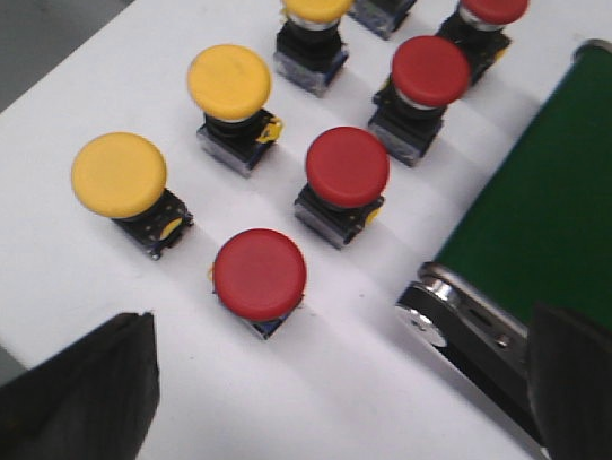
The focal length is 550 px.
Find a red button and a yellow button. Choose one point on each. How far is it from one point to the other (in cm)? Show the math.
Red button: pixel (259, 267), depth ≈ 22.6 cm
Yellow button: pixel (119, 175), depth ≈ 23.1 cm
Difference across the image ≈ 7.0 cm
Depth difference = 23.1 - 22.6 = 0.5 cm
Straight-line distance = sqrt(difference across the image^2 + depth difference^2) = sqrt(7.0^2 + 0.5^2) = 7.0 cm
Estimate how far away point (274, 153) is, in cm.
32.4
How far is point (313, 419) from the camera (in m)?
0.280
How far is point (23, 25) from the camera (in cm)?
116.3
